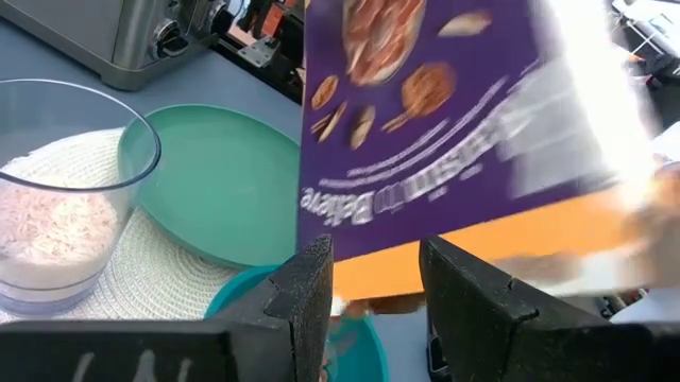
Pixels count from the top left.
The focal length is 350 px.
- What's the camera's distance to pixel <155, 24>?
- 0.415 m
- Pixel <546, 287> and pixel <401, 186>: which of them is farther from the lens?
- pixel <401, 186>
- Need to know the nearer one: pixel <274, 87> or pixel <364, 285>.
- pixel <364, 285>
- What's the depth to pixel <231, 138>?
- 0.465 m
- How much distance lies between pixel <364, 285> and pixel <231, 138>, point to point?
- 0.339 m
